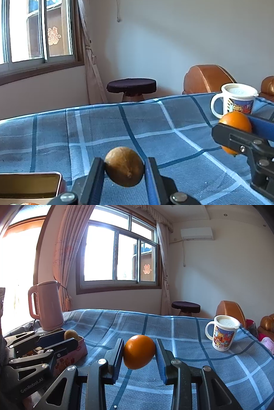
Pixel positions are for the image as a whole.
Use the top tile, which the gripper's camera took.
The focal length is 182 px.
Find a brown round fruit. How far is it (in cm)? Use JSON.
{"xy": [124, 166], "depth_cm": 11.2}
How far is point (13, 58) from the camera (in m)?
1.300
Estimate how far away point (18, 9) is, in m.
1.228
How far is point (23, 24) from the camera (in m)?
1.351
